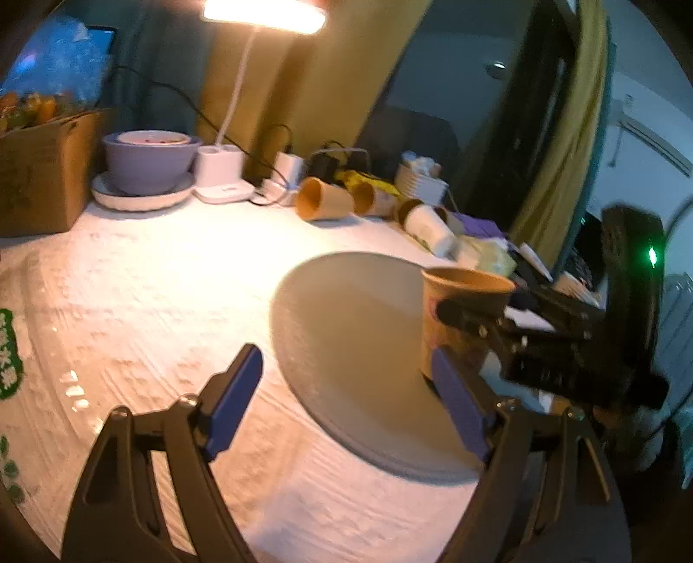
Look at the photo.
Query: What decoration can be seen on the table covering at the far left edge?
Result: There are green leaf-like designs on it.
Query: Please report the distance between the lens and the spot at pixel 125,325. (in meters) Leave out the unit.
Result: 0.150
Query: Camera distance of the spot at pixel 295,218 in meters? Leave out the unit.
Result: 0.423
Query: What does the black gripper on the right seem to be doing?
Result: Gripping a paper cup
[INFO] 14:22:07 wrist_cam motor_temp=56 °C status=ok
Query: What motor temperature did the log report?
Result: The log reported a motor temperature of 56 °C.
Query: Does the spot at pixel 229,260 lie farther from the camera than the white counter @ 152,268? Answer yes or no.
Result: Yes.
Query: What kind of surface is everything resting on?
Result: A table with a white covering
